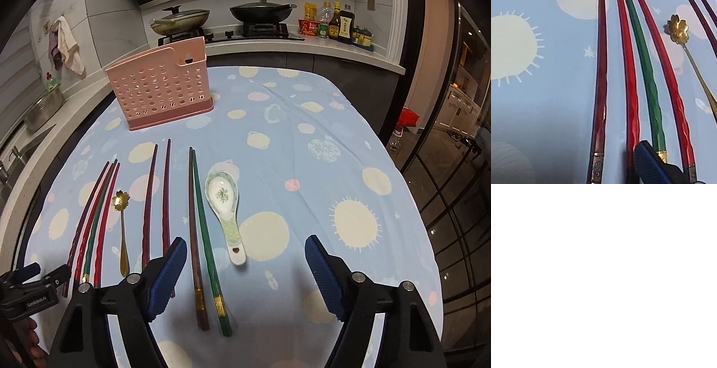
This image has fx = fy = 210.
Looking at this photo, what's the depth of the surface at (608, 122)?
About 5.5 in.
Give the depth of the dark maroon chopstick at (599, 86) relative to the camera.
About 5.8 in.
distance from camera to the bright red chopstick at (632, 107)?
About 5.7 in.
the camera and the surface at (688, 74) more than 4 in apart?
Yes.
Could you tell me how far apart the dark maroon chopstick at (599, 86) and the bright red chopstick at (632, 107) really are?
About 1.1 in.
